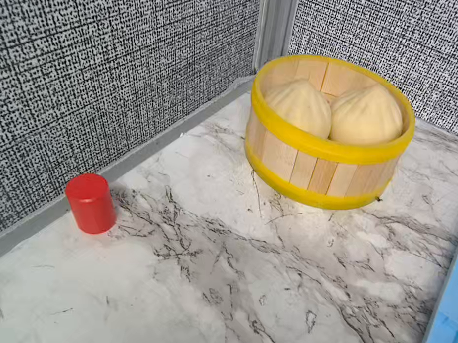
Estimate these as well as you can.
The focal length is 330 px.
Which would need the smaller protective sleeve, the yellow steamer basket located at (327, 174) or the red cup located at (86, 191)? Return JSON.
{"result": "the red cup"}
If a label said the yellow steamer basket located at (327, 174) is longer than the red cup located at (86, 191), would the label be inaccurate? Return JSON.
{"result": "no"}
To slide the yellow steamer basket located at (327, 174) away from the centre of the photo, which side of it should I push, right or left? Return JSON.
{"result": "left"}
